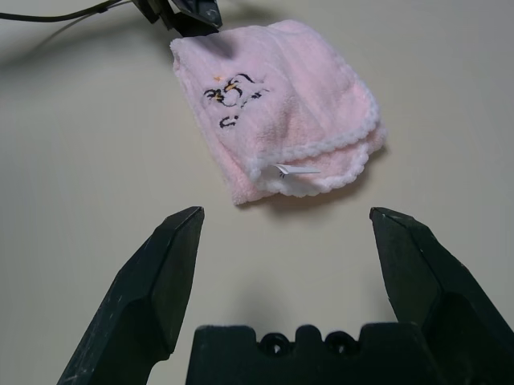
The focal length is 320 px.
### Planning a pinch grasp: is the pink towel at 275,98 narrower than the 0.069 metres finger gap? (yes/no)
no

